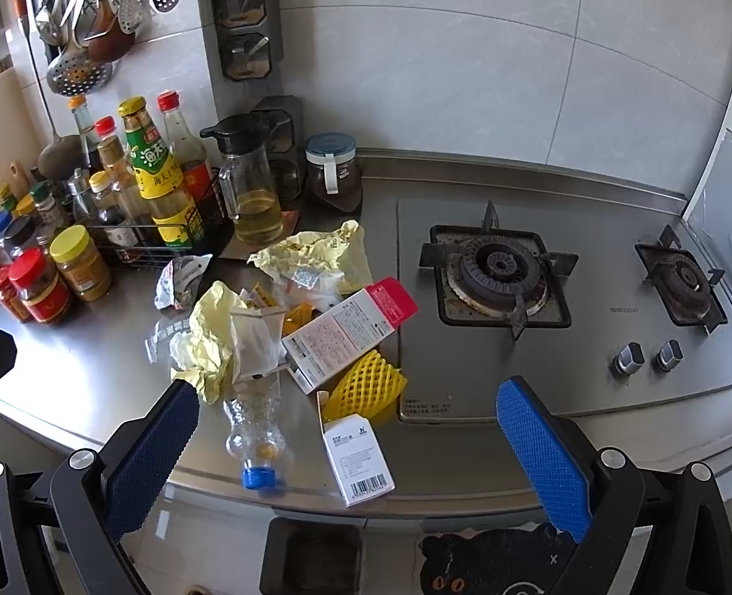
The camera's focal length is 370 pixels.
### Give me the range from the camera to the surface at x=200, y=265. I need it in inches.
approximately 18.0 inches

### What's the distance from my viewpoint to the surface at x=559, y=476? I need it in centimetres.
approximately 7.4 centimetres

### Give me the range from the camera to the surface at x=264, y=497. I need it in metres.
approximately 0.317 metres

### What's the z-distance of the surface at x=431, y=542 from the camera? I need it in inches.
approximately 36.1 inches

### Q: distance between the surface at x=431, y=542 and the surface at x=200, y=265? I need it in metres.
approximately 1.001 metres

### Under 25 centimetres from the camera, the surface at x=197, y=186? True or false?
false

